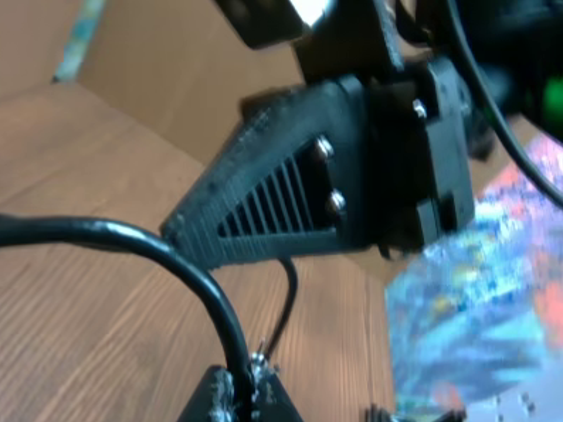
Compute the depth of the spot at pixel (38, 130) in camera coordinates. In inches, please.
28.9 in
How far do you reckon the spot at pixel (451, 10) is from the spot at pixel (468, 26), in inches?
0.5 in
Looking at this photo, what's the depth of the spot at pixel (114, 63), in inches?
36.3 in
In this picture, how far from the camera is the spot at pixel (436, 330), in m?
1.070 m
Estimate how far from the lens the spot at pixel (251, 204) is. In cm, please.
16.3 cm
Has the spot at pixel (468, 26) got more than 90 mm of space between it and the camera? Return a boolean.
true
